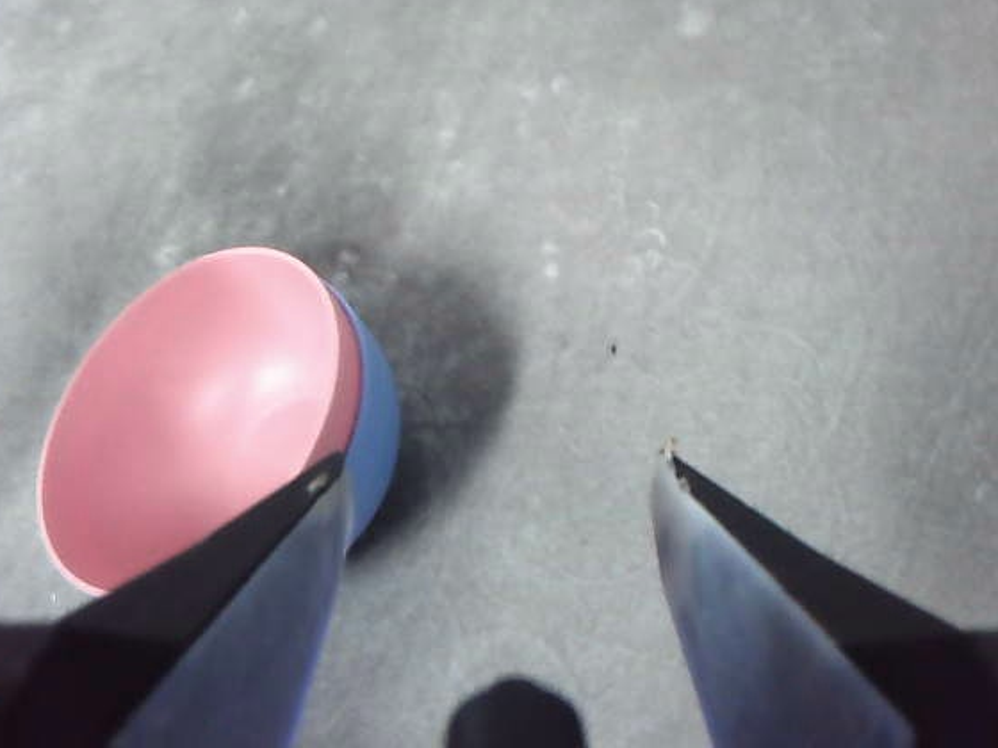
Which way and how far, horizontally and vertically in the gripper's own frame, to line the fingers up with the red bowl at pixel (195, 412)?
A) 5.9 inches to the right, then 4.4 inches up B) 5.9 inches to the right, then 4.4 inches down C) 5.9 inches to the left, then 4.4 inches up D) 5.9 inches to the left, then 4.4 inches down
D
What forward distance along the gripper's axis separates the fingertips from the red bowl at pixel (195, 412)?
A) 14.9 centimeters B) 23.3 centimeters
B
